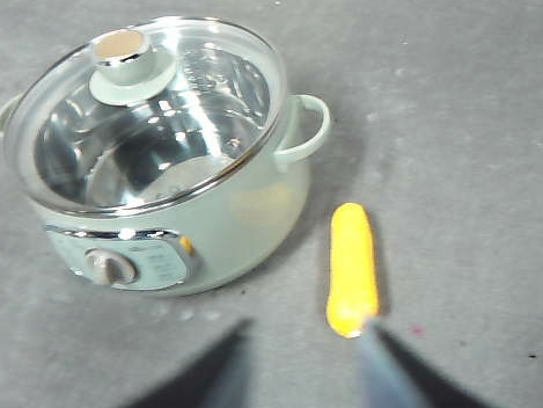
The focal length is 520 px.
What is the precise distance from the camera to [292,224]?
48.1 cm

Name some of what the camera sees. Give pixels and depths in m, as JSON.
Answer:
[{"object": "dark grey counter", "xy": [538, 126], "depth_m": 0.533}, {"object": "stubby yellow-orange corn cob", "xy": [353, 267], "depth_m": 0.430}]

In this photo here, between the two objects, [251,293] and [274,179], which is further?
[251,293]

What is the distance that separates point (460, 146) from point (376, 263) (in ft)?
0.549

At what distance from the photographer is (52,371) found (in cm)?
45.9

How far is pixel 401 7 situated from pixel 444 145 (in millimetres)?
265

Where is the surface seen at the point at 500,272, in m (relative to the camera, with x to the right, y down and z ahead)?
(0.198, 0.060, 0.437)

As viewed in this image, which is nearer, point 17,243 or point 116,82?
point 116,82

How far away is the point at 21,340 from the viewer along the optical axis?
48.4 cm

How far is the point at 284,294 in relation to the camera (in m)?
0.466

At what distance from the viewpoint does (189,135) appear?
1.758 ft

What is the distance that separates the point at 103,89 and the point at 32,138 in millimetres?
87

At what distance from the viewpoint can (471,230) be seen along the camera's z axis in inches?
18.51

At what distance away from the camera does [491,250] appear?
0.452 m

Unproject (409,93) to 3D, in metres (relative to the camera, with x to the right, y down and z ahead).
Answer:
(0.160, -0.129, 0.602)

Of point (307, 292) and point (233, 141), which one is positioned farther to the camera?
point (233, 141)

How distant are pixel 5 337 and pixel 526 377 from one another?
1.461ft

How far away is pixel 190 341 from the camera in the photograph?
45.2 centimetres
